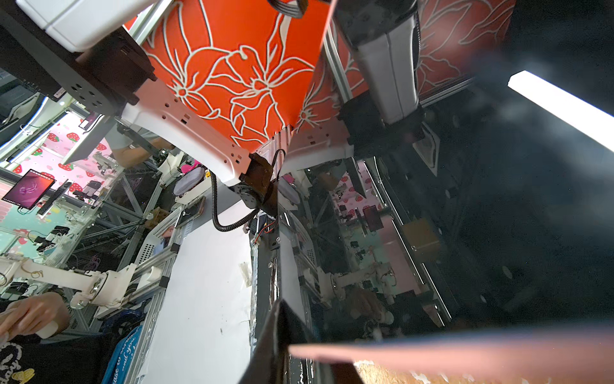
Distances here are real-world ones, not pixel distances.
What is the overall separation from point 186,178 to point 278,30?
60.6cm

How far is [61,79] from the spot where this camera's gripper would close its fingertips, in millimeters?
373

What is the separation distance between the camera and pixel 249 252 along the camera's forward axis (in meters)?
0.513

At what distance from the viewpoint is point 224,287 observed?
504 mm

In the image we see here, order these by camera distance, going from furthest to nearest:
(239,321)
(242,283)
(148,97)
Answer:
(242,283)
(239,321)
(148,97)

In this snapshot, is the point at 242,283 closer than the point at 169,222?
Yes

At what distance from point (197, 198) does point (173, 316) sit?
41.8 cm

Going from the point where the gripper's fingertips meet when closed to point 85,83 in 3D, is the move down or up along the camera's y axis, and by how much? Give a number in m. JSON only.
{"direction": "up", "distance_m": 0.165}

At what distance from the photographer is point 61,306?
0.696 meters

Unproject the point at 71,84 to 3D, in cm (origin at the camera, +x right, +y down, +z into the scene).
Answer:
(-28.0, -11.6, 26.3)

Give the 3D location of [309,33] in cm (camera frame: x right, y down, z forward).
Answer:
(2.4, -37.1, 55.9)

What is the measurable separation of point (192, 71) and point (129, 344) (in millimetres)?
812

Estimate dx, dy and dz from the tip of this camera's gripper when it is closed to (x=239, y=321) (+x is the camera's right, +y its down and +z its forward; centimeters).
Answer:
(-11.8, 20.1, 33.2)

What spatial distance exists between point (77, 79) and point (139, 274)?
2.558 feet

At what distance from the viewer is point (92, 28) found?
22.1 cm

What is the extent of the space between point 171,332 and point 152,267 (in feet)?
0.975

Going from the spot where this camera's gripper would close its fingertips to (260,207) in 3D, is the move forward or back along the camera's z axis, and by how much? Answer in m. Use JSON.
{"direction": "forward", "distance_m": 0.376}

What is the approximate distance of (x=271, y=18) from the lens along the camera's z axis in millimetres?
531

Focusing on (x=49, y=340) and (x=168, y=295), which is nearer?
(x=168, y=295)

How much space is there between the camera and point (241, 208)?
632 millimetres

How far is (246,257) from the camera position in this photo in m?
0.512

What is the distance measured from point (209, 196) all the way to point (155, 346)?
44.0 centimetres

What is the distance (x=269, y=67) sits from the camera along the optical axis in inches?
23.85

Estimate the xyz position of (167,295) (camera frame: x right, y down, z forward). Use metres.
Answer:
(-0.393, 0.304, 0.638)

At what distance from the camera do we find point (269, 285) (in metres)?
0.427

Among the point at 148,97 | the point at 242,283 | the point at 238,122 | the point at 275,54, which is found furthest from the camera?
the point at 238,122

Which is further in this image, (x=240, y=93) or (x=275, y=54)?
(x=240, y=93)
